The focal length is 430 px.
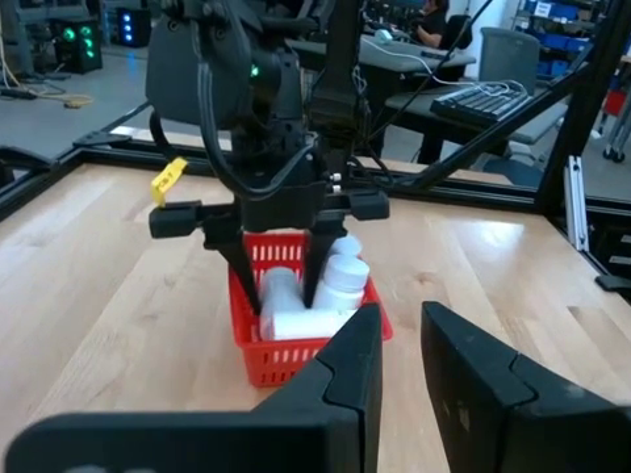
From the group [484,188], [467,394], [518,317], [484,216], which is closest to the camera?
[467,394]

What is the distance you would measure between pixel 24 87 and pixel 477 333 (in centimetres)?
440.6

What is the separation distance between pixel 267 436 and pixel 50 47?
192.41 inches

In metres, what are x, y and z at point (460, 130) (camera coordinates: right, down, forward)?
(0.319, -0.232, 0.907)

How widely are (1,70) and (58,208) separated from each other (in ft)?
13.057

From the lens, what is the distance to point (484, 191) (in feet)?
2.286

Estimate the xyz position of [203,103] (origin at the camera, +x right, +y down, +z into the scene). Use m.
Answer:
(-0.060, -0.072, 0.238)

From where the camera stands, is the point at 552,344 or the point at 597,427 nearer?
the point at 597,427

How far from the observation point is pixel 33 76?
149.70 inches

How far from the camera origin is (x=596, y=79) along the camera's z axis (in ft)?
1.854

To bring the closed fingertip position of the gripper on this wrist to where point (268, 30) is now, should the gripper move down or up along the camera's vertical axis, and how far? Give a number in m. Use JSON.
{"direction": "up", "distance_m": 0.151}

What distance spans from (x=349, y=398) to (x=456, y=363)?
0.026 metres

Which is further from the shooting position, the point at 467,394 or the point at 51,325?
the point at 51,325

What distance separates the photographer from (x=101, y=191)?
586 millimetres

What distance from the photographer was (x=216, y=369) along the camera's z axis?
13.50 inches

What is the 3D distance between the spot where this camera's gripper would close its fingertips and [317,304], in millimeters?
247

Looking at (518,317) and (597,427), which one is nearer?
(597,427)

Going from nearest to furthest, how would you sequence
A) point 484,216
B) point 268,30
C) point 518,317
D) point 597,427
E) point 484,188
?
1. point 597,427
2. point 268,30
3. point 518,317
4. point 484,216
5. point 484,188

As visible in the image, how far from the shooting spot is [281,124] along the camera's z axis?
0.995 ft

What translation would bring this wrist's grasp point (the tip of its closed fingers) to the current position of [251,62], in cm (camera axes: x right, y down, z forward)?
(-5.7, -12.0, 14.1)

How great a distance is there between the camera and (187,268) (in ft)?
1.494

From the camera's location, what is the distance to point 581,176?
24.50 inches

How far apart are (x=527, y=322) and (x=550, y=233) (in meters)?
0.258

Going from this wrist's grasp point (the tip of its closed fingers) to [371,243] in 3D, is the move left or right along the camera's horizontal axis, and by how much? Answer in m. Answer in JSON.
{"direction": "right", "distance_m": 0.051}

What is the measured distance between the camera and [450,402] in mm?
80

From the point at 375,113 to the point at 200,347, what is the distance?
31.27 inches

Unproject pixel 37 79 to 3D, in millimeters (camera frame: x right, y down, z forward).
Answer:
(-2327, -1323, 3820)
